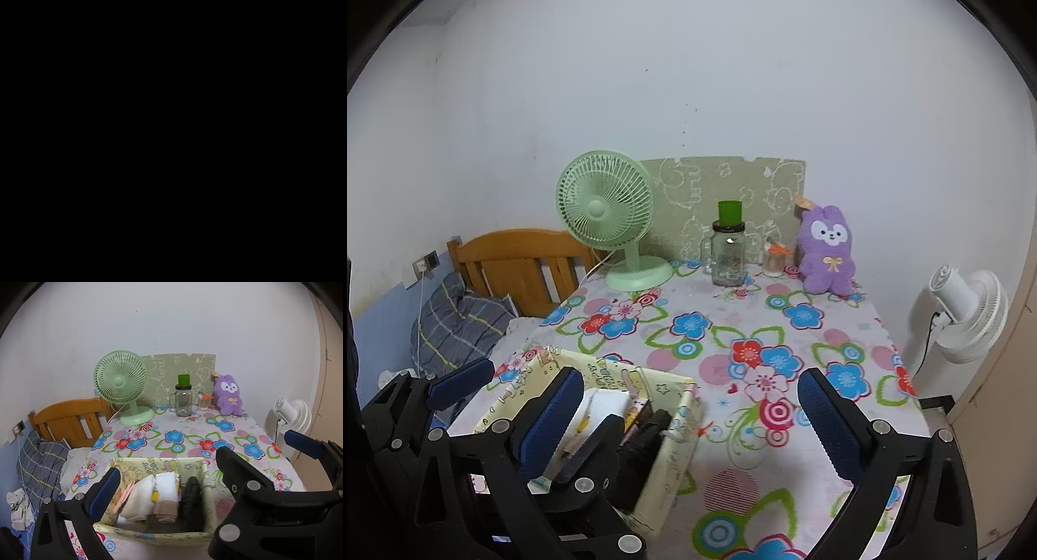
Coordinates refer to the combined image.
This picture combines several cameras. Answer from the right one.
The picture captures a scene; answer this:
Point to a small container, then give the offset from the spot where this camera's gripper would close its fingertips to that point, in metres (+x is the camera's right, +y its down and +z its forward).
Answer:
[774,261], offset (0.202, -0.118, 0.482)

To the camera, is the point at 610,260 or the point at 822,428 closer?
the point at 822,428

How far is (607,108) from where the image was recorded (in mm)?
565

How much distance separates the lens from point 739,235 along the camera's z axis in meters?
0.548

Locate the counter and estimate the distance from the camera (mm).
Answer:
(779, 328), 462 mm

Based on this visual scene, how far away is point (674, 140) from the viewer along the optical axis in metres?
0.590

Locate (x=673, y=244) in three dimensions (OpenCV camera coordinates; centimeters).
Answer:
(-4.6, -14.5, 73.8)

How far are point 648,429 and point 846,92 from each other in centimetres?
77.1

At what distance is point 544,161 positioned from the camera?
67.1 cm

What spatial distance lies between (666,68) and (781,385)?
0.735 metres

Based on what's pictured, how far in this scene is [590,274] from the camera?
2.335 feet

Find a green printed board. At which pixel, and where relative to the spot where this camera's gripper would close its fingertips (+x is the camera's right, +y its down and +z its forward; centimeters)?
(726, 190), offset (9.3, -30.3, 50.4)

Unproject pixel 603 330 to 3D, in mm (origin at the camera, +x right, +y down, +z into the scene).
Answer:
(-165, 67, 489)

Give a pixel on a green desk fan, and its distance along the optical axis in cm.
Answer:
(606,212), 47.7 cm

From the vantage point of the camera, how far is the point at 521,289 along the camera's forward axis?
3.027 feet

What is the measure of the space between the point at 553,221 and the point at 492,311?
453 millimetres

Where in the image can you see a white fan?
[968, 319]

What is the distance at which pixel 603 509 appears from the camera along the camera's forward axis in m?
0.053

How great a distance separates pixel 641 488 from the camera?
6.64 inches

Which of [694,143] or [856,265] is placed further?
[856,265]

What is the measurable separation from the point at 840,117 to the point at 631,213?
555 millimetres

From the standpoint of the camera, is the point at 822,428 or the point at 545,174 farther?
the point at 545,174
